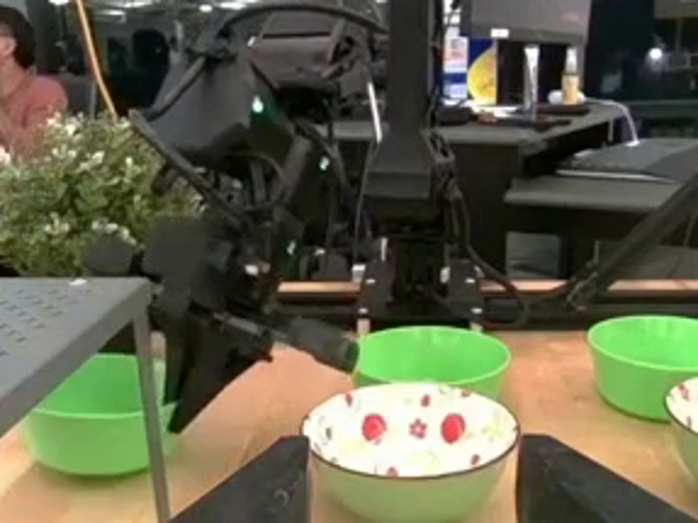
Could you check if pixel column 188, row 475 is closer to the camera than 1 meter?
Yes

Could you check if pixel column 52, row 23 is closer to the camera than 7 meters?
Yes

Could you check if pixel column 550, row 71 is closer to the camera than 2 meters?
Yes

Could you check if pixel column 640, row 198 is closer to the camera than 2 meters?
Yes

